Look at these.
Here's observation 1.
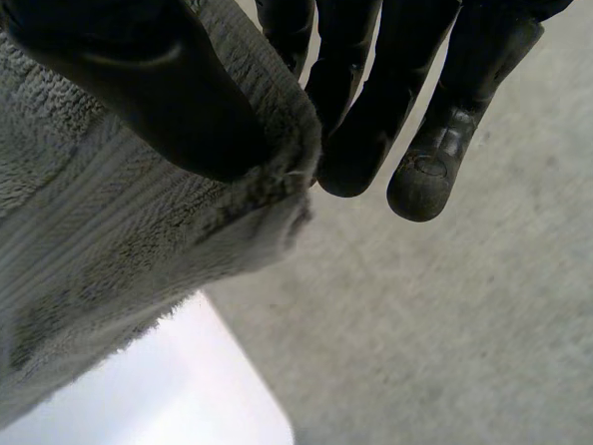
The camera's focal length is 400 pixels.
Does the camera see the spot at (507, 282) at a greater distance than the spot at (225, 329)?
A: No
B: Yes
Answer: A
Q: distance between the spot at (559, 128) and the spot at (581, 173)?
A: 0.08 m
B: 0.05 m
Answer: A
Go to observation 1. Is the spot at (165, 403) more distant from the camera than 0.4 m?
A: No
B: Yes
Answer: B
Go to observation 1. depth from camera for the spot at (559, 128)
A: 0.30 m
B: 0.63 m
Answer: B
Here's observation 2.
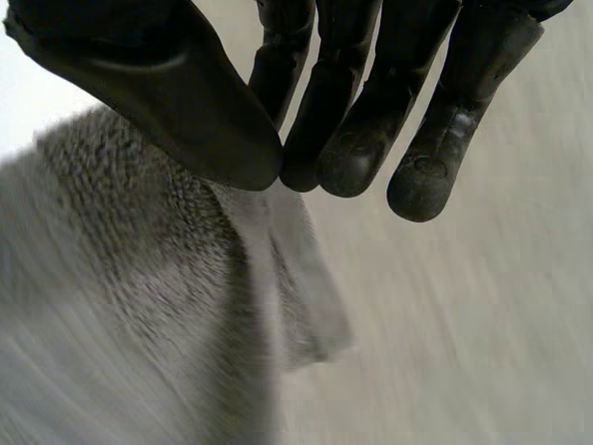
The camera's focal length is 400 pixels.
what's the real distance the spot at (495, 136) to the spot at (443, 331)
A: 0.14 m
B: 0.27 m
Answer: B
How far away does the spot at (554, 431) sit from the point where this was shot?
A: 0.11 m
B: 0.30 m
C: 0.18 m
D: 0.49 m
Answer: D
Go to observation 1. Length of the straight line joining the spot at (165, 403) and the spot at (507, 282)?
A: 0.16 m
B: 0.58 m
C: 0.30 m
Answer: B
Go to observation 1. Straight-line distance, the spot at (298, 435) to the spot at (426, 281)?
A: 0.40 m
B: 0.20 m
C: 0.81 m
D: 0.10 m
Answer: A
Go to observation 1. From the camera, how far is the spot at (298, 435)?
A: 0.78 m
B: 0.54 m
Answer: A
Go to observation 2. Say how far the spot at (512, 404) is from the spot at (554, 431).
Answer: 0.05 m
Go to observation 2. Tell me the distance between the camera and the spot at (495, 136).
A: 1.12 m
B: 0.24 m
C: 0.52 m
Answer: C
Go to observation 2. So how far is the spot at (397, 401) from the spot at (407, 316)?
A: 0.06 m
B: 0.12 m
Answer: B
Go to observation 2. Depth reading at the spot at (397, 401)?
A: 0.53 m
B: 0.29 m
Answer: A
